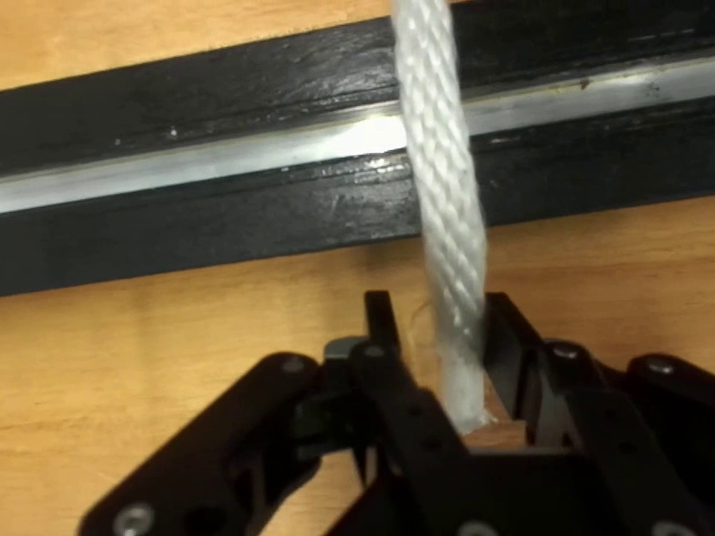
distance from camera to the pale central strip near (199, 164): 6.9in.
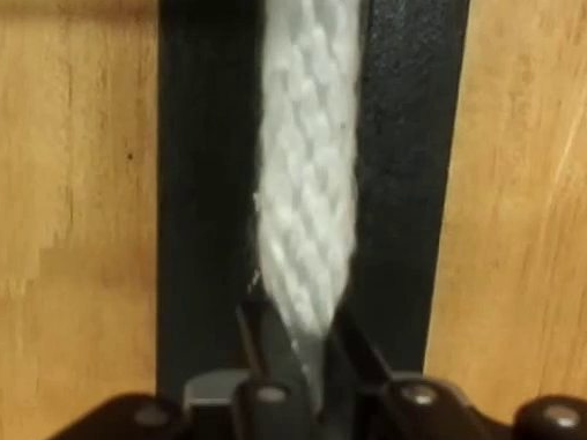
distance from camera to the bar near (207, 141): 7.6in.
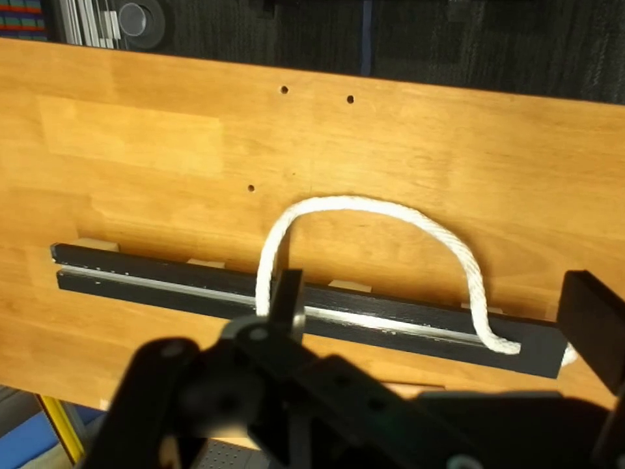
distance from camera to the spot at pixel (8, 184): 29.0in.
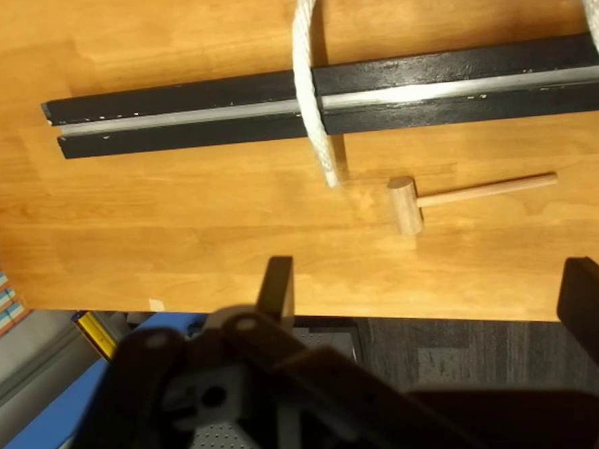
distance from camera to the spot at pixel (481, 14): 18.3in.
